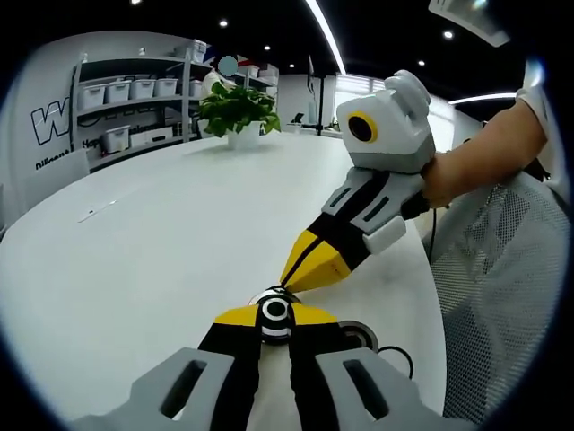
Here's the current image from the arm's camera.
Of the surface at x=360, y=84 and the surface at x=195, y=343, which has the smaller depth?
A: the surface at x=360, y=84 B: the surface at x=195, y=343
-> B
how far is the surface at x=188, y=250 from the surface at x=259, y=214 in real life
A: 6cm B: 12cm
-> B
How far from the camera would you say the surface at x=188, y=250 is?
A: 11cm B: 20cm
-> B
